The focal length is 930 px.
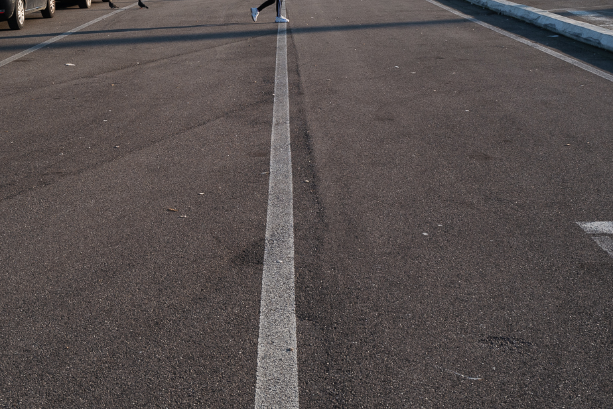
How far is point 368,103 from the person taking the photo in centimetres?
962

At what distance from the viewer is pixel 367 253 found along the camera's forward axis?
511 cm

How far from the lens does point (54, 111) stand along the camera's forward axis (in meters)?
9.26

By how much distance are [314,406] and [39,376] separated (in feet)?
3.62

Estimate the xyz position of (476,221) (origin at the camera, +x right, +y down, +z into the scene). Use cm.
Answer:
(103, 10, 569)

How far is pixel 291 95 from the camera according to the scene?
10087 millimetres

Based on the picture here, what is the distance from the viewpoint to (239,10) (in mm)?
21384

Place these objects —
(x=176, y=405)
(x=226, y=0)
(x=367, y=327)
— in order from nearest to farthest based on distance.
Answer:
(x=176, y=405), (x=367, y=327), (x=226, y=0)

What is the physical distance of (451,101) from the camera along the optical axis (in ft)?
31.7

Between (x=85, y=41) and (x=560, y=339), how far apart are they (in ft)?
42.5

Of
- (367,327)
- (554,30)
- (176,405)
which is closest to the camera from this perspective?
(176,405)

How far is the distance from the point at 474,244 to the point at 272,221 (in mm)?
1227

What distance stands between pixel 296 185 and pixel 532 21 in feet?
39.9

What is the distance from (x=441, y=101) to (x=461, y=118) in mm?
980

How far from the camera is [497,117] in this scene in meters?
8.81

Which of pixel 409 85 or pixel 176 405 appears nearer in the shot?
pixel 176 405

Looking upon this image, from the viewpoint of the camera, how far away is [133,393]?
359cm

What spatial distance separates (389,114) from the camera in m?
9.02

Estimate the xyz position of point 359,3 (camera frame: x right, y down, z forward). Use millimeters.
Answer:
(1338, -5035, 22935)

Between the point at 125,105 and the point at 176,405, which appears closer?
the point at 176,405

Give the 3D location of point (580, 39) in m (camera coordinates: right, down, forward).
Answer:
(4.36, -2.63, 14.67)

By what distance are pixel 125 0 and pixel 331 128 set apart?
19.3 m

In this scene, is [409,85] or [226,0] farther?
[226,0]
